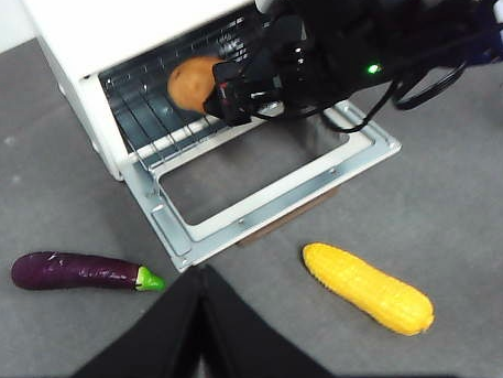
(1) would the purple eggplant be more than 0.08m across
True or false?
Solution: false
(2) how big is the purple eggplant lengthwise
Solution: about 0.160m
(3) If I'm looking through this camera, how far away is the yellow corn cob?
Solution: about 0.487m
